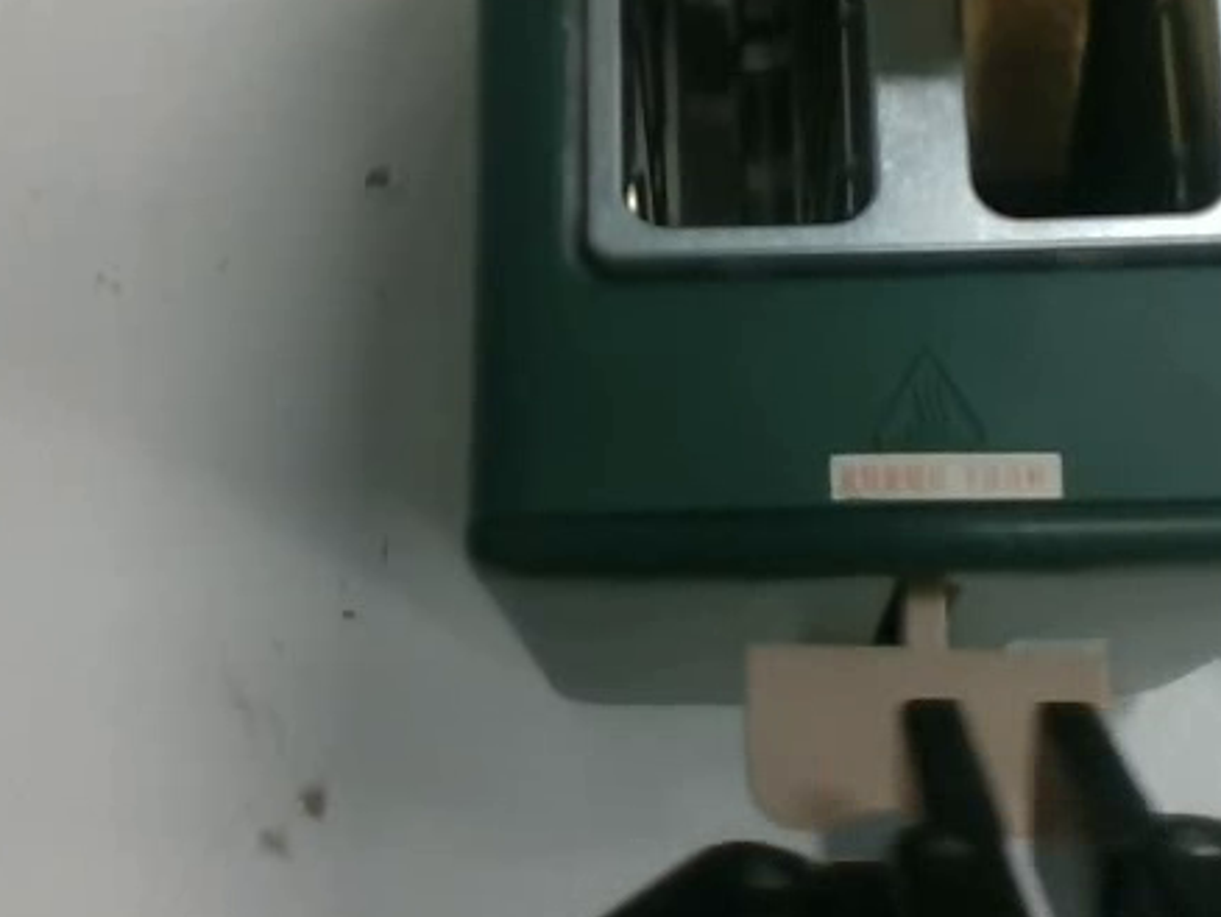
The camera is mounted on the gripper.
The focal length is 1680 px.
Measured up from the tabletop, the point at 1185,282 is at 16.2cm.
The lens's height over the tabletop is 37.8cm.
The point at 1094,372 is 16.2cm above the tabletop.
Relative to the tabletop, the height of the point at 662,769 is 0.0cm.
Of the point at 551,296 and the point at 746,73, the point at 746,73 is lower.
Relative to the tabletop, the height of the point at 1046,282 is 16.3cm.
